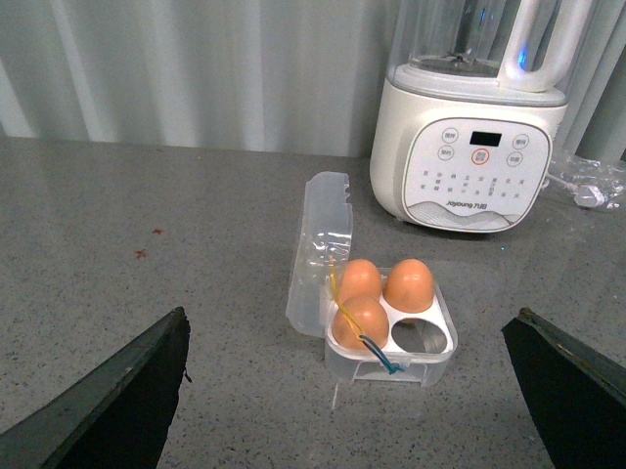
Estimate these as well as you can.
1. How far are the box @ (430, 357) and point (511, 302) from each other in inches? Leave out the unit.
6
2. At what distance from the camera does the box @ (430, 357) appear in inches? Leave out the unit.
11
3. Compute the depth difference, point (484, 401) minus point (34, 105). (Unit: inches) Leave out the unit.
-16
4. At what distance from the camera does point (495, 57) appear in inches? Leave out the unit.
18
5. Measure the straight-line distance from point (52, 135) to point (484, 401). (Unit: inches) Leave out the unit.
32
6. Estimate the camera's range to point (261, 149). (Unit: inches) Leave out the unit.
28
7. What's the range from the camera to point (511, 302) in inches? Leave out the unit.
15
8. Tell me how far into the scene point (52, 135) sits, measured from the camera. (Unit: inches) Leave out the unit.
28
